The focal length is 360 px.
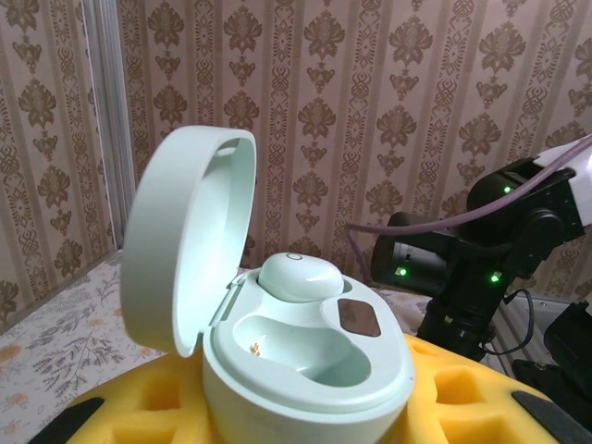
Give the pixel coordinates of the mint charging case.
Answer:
(305, 370)

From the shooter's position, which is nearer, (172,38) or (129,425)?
(129,425)

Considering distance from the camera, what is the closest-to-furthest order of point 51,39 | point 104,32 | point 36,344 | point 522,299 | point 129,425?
point 129,425 → point 36,344 → point 51,39 → point 104,32 → point 522,299

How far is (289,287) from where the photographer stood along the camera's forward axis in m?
0.093

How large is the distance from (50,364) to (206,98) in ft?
1.597

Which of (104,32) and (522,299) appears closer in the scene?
(104,32)

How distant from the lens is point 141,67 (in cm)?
66.8

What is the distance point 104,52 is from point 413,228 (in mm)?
642

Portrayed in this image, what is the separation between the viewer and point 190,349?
7.1cm

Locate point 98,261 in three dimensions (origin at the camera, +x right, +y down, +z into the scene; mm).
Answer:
(-403, 78, 719)

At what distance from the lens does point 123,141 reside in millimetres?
715

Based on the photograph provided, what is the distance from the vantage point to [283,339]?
0.259ft

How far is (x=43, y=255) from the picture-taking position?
603mm

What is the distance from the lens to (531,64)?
56.5 centimetres

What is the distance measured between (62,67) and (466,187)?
2.378 feet

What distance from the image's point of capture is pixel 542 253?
293mm

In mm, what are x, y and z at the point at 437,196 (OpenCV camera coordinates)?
(254, -48, 663)

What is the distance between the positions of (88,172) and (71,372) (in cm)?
38.6
